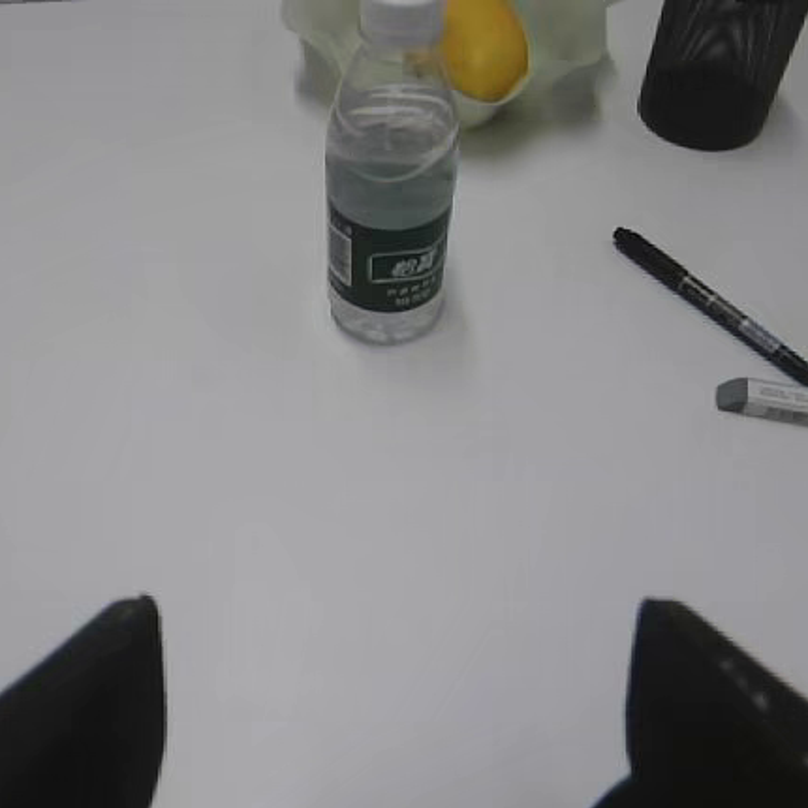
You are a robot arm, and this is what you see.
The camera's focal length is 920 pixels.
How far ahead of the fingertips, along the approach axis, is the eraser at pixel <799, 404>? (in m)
Looks like 0.312 m.
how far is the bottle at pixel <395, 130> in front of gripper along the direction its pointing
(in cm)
29.3 cm more.
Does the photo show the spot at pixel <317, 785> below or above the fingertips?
The spot at pixel <317, 785> appears below the fingertips in the photo.
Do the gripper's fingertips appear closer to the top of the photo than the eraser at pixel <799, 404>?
No.
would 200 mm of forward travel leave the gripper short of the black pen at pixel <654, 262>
Yes
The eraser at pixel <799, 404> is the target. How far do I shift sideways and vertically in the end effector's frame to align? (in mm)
The gripper should go 196 mm to the right and 76 mm down.
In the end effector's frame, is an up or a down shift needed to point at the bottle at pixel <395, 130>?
Move the gripper up.
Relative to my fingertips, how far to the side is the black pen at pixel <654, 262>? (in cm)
14.7 cm to the right, roughly.
